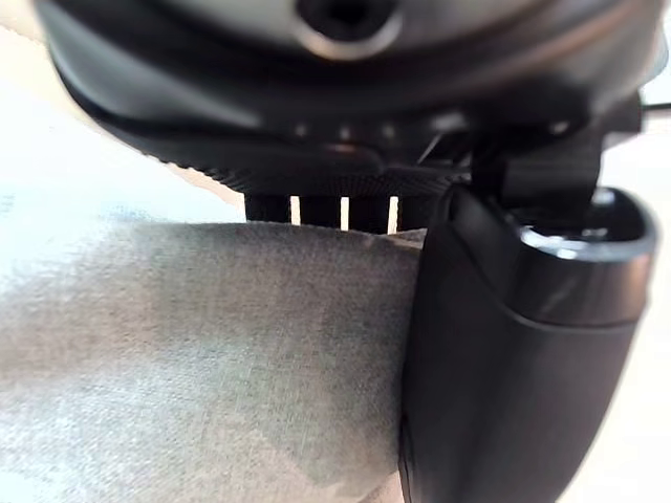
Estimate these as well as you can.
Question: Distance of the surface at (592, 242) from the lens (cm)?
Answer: 4.8

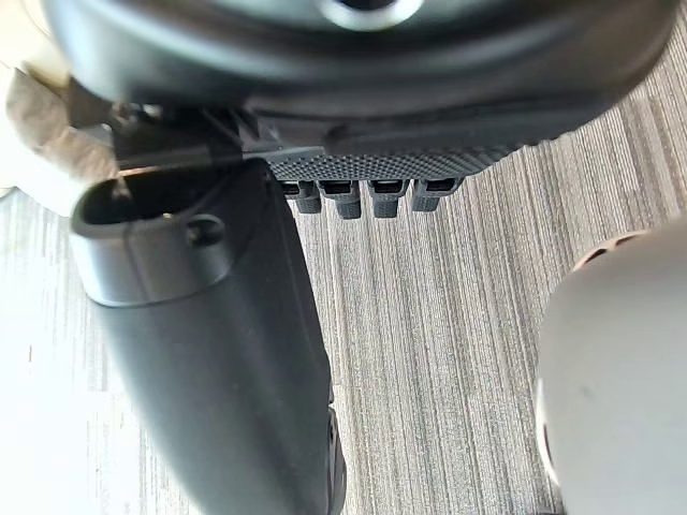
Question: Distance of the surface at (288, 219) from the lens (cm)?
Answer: 7.0

